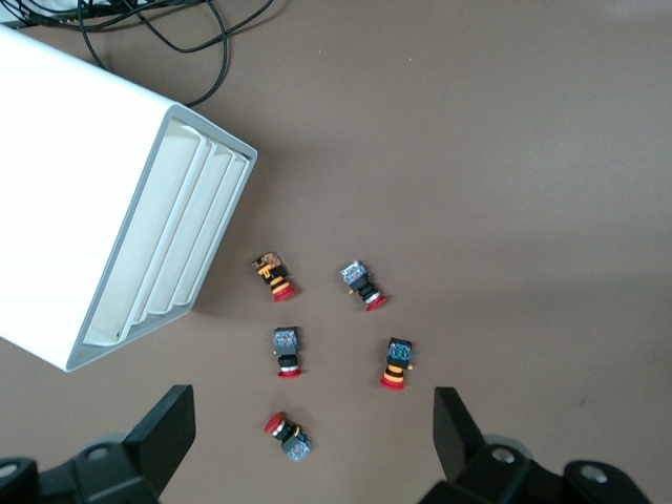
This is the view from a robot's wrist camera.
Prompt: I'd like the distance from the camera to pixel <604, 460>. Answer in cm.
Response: about 64.5 centimeters

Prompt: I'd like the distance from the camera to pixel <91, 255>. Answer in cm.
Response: about 37.9 centimeters

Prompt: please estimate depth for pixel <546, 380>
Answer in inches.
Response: about 25.2 inches

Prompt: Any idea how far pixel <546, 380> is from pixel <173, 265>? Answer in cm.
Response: about 59.0 centimeters

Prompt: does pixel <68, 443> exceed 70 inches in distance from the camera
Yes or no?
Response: no

